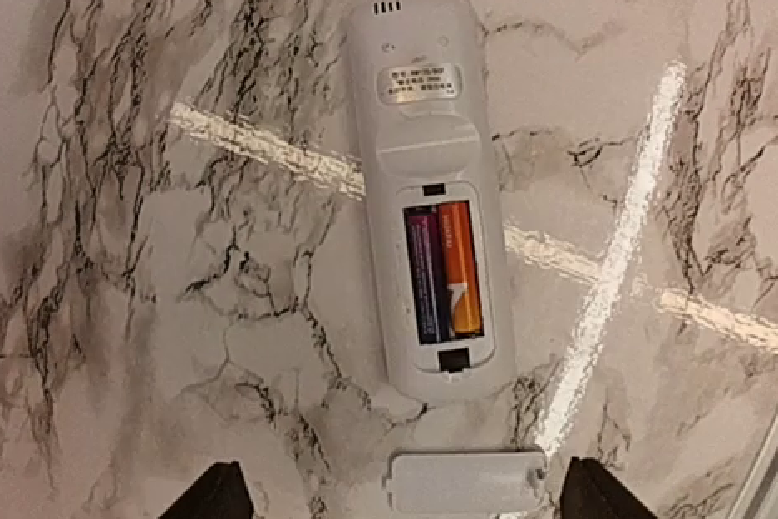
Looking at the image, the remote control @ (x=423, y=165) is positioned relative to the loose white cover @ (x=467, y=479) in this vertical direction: up.
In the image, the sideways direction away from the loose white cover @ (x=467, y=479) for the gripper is left.
